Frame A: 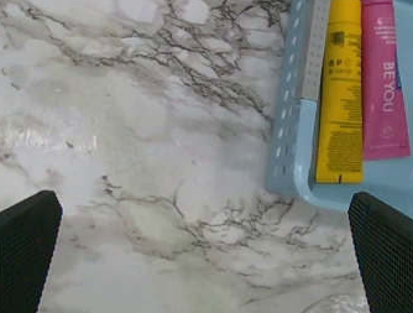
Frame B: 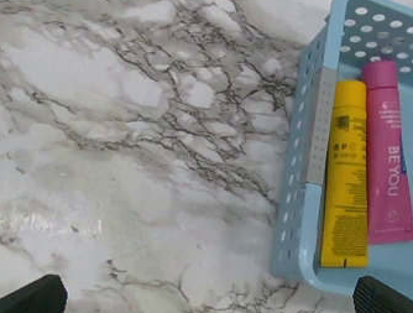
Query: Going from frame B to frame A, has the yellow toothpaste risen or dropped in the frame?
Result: risen
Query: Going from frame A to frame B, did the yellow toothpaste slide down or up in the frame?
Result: down
